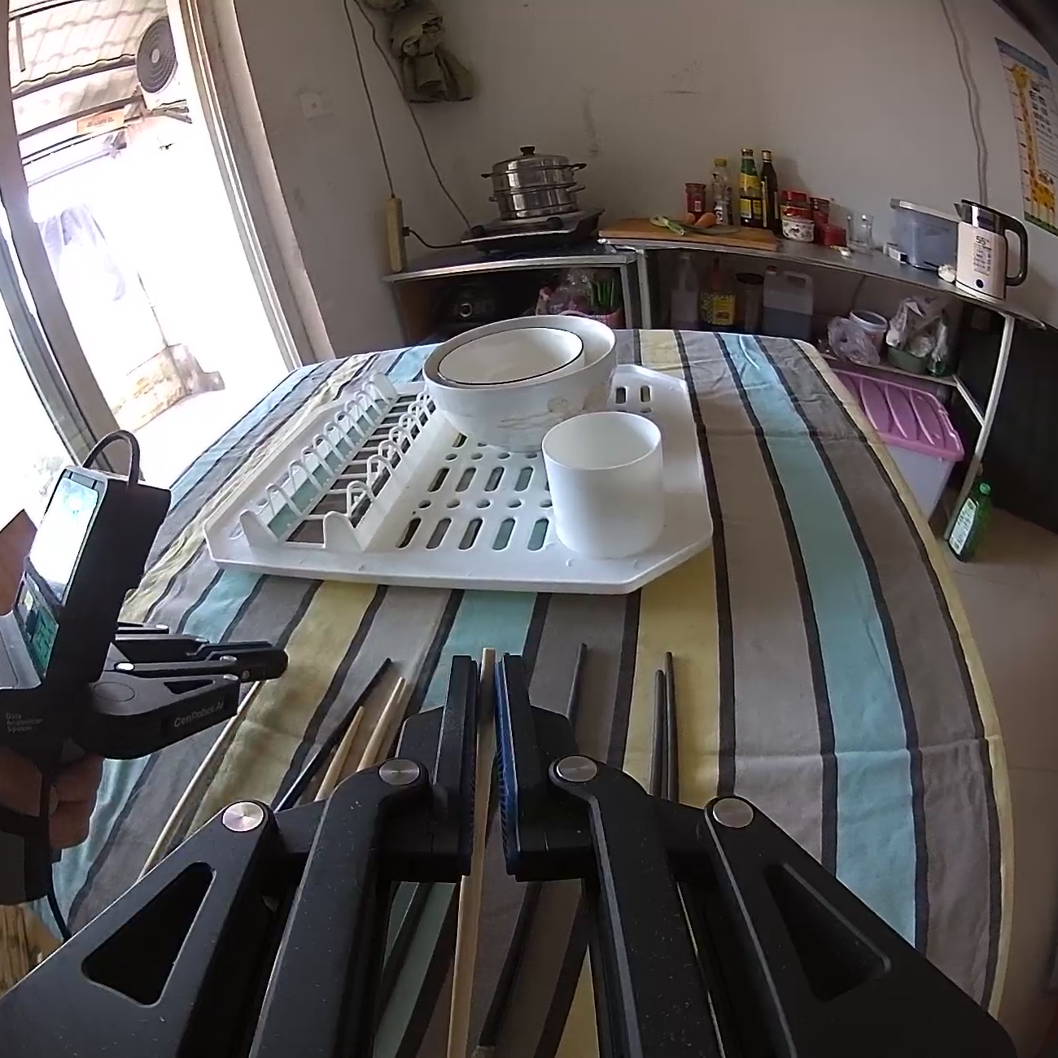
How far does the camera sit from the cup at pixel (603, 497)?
0.253 metres
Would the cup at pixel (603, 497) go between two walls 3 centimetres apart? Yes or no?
no
